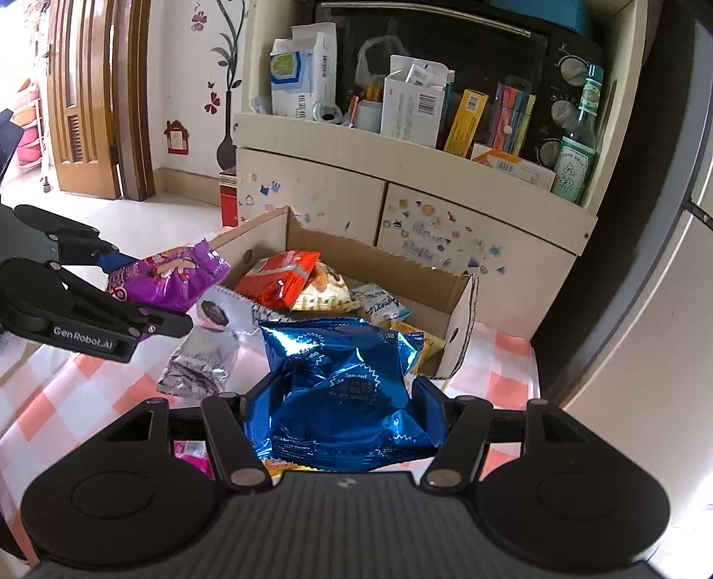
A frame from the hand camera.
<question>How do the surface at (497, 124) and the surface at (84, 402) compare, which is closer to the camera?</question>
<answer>the surface at (84, 402)</answer>
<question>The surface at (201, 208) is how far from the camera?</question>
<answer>approx. 121.6 cm</answer>
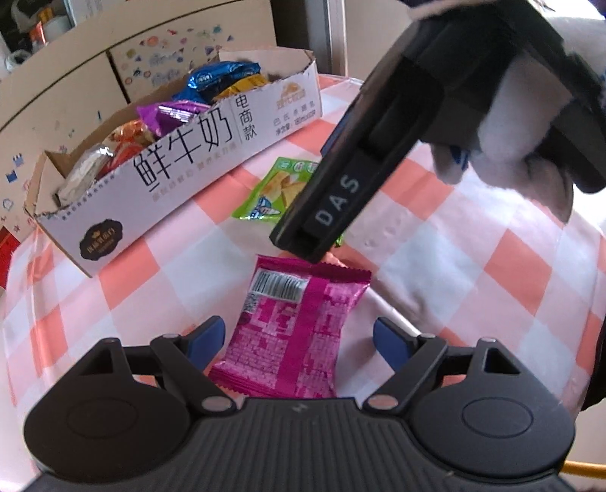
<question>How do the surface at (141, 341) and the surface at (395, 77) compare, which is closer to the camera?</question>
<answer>the surface at (395, 77)</answer>
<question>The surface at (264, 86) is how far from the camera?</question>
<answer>approx. 20.7 cm</answer>
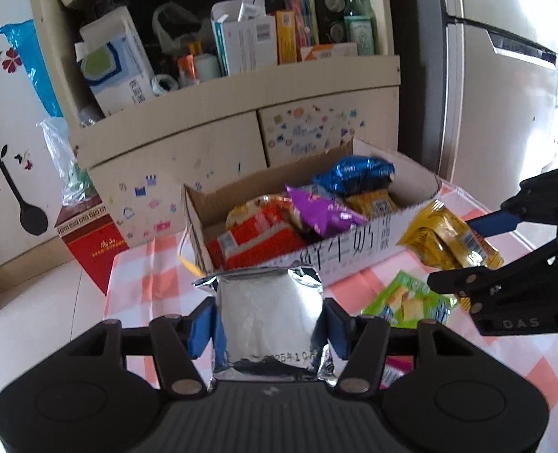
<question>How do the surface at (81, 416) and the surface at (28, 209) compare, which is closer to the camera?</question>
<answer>the surface at (81, 416)</answer>
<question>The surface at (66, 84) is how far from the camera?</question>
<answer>approx. 27.9 cm</answer>
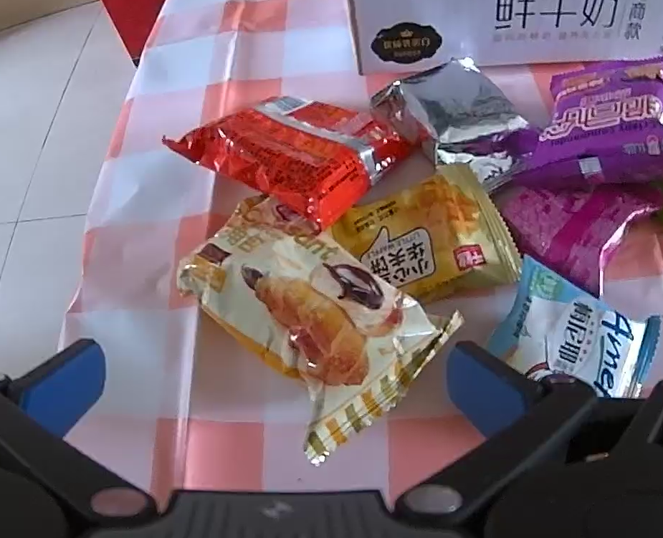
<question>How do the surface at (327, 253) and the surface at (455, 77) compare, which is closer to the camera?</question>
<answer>the surface at (327, 253)</answer>
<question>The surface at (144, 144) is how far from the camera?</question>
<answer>approx. 32.4 cm</answer>
